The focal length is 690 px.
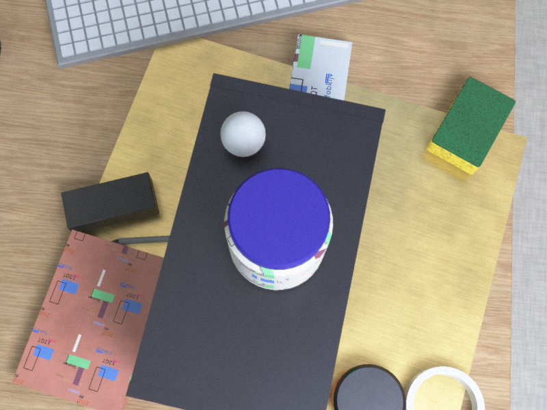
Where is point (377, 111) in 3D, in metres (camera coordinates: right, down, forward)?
(0.104, -0.093, 0.684)

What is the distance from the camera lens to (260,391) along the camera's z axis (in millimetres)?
612

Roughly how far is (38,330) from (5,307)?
0.225 ft

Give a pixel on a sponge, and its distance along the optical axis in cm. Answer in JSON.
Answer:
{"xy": [471, 125], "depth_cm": 89.0}

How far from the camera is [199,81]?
3.093ft

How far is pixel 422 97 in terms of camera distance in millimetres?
943

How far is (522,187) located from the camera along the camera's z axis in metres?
1.643

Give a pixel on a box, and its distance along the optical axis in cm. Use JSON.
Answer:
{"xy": [321, 66], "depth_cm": 91.7}

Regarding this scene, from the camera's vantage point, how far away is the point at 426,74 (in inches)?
37.48

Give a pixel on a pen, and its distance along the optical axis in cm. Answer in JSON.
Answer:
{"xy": [141, 240], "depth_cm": 87.5}

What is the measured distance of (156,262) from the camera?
84.8 centimetres

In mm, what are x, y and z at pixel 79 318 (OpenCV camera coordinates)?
(-234, 137, 829)

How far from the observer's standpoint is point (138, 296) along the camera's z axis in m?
0.837

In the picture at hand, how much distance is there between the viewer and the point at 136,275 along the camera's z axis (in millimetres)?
844

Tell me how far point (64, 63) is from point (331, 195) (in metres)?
0.474

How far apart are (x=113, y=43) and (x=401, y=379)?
582 millimetres

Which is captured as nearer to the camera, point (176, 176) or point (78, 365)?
point (78, 365)

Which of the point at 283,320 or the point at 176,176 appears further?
the point at 176,176

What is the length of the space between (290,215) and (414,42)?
514mm

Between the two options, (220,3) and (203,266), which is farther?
(220,3)
